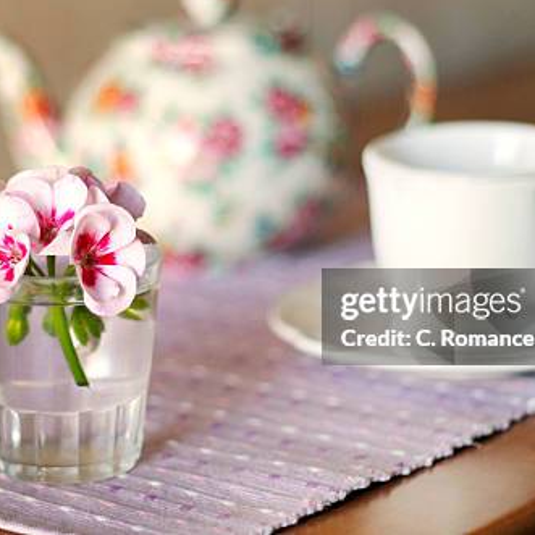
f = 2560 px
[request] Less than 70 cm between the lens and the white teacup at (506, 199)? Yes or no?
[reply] no
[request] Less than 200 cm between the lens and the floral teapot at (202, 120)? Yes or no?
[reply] yes
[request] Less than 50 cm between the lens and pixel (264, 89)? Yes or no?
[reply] no
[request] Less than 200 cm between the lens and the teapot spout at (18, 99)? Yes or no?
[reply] yes
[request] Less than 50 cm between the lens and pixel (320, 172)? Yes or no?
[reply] no
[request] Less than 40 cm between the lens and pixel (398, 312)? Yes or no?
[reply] no
